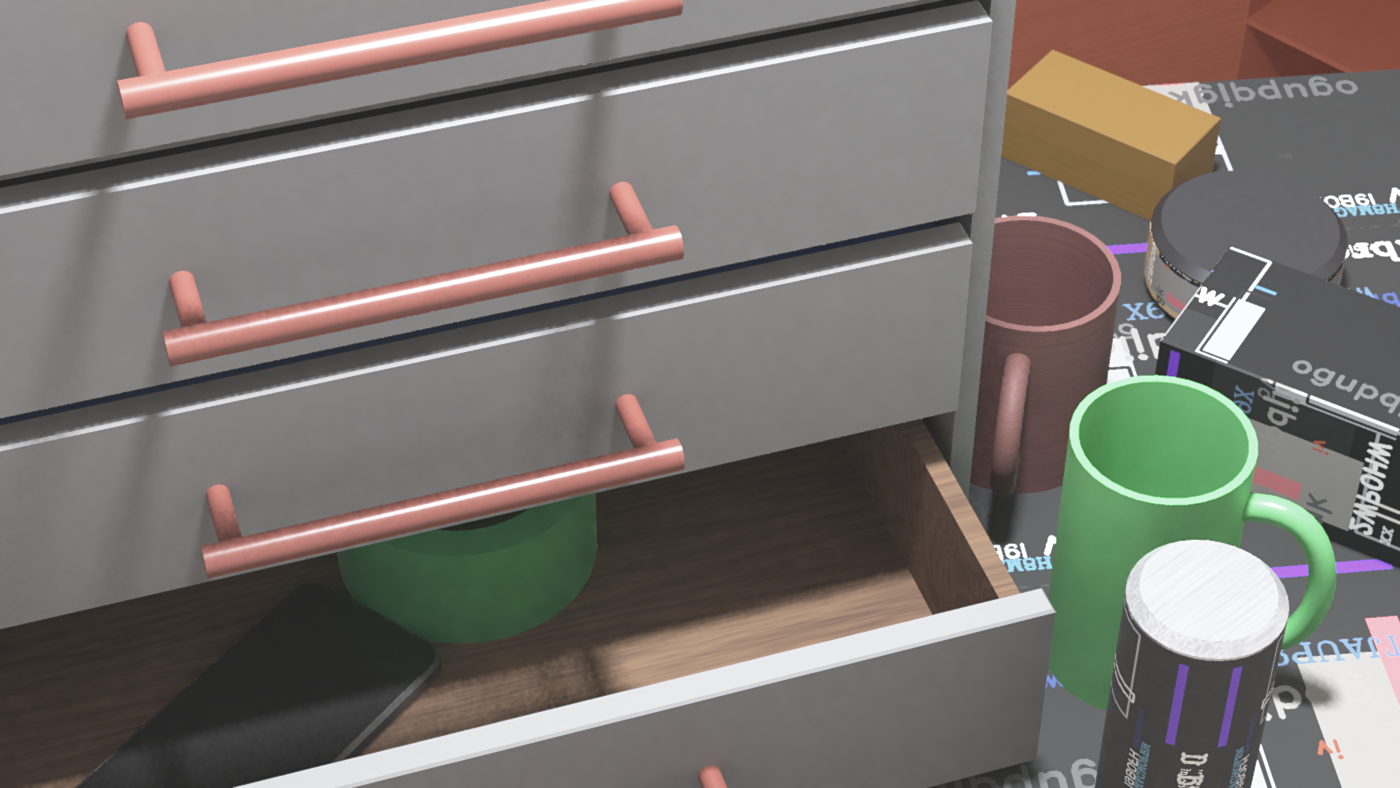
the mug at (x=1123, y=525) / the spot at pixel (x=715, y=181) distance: 0.20 meters
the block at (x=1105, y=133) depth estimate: 1.22 meters
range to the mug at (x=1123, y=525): 0.96 meters
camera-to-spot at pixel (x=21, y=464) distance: 0.87 meters
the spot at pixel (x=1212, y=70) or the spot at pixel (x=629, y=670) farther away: The spot at pixel (x=1212, y=70)
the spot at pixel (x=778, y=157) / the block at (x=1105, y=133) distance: 0.38 meters
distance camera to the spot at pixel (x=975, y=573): 0.98 meters
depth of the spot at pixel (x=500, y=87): 0.98 meters
